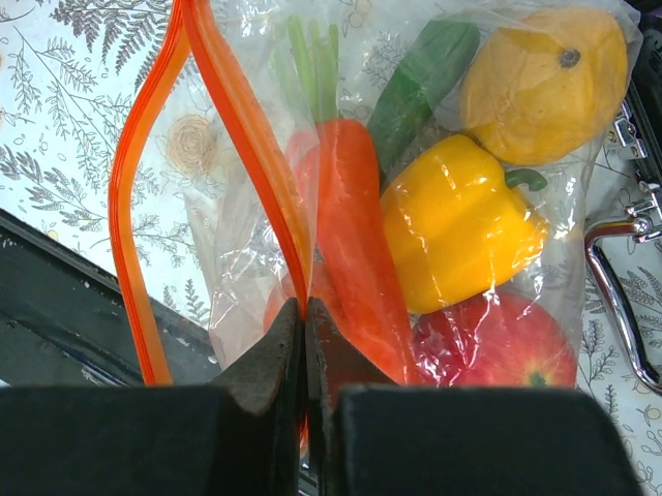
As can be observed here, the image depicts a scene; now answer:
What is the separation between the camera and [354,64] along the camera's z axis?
26.2cm

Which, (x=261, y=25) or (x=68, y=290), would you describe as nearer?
(x=261, y=25)

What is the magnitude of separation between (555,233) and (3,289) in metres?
0.39

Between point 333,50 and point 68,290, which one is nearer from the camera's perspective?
point 333,50

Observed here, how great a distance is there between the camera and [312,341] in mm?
104

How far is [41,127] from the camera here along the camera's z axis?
314 millimetres

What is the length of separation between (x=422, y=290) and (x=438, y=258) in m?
0.02

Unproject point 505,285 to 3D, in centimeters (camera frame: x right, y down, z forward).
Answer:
(8.0, 1.7, 21.0)

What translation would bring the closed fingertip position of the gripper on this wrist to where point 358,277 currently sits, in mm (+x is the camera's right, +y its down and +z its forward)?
(20, -7, 41)

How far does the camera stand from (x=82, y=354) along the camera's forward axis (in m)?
0.34

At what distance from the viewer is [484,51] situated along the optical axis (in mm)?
190

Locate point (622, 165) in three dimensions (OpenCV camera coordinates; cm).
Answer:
(15.4, -4.4, 24.4)

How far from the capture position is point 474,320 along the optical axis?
8.26 inches

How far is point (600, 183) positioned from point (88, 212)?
0.33 m

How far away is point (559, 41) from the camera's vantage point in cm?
16.5

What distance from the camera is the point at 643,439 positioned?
0.27m

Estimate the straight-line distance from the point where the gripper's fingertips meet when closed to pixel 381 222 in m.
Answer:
0.07

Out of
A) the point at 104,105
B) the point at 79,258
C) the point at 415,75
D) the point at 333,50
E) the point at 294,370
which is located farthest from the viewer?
the point at 79,258

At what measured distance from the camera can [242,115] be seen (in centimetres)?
13.0

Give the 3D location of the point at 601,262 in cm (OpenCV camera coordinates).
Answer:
(14.6, 0.8, 24.8)

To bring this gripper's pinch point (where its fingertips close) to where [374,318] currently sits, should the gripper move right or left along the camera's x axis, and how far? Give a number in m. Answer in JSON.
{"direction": "right", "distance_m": 0.027}

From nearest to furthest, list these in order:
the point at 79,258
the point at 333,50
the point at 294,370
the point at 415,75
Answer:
1. the point at 294,370
2. the point at 415,75
3. the point at 333,50
4. the point at 79,258

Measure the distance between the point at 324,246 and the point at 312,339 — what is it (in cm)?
8.8

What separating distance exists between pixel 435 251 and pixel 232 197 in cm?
14.4

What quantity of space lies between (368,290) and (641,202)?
0.14m

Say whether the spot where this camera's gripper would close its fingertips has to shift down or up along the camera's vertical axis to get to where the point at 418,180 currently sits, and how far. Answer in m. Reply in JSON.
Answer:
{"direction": "up", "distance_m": 0.050}

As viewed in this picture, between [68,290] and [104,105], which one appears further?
[68,290]
